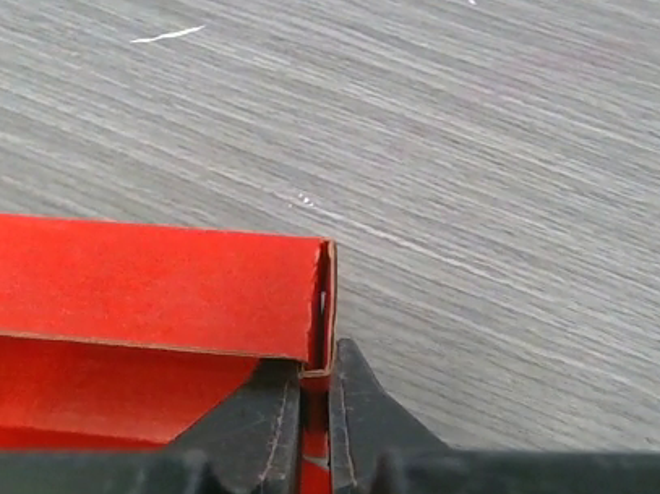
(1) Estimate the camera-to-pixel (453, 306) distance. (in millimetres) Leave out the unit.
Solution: 185
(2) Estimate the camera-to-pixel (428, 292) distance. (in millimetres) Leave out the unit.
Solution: 187
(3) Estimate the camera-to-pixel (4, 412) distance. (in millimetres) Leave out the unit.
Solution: 167
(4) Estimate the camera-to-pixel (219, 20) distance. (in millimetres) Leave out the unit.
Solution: 232
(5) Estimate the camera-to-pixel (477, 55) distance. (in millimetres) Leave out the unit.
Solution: 225
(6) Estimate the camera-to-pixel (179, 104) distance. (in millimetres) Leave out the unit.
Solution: 215
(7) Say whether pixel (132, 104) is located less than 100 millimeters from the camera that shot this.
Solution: no
